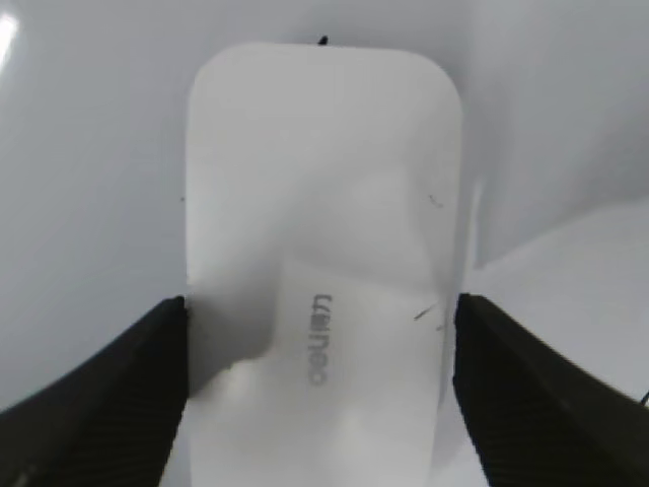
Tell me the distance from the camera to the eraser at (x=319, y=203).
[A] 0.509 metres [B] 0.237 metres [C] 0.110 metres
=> C
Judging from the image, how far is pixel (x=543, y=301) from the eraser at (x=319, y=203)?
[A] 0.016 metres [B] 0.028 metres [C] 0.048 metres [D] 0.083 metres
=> D
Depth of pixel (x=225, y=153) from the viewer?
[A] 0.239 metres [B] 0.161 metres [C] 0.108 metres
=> C
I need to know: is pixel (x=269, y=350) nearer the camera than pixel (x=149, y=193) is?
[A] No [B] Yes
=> B
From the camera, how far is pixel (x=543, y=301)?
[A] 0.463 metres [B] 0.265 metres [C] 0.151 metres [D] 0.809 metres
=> C
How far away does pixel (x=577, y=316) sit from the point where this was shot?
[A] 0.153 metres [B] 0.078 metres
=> A
